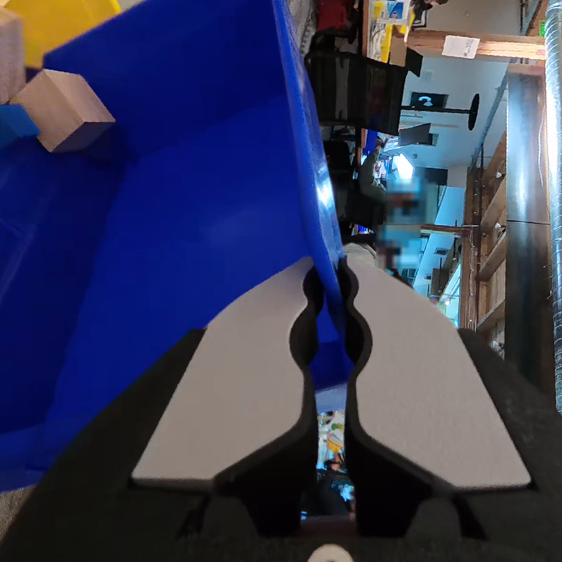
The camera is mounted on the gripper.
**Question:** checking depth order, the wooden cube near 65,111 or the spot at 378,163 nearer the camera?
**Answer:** Measured from the camera, the closer of the wooden cube near 65,111 and the spot at 378,163 is the wooden cube near 65,111.

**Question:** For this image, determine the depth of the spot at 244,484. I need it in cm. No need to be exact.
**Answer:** Measured from the camera, the spot at 244,484 is 7 centimetres away.

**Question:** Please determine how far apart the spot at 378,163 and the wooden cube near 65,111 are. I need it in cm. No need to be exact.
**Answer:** The straight-line distance between the spot at 378,163 and the wooden cube near 65,111 is 410 centimetres.

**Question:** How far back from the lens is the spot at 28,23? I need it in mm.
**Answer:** The z-distance from the camera to the spot at 28,23 is 391 millimetres.

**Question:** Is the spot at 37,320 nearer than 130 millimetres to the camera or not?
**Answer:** no

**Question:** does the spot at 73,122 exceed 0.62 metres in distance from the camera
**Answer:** no

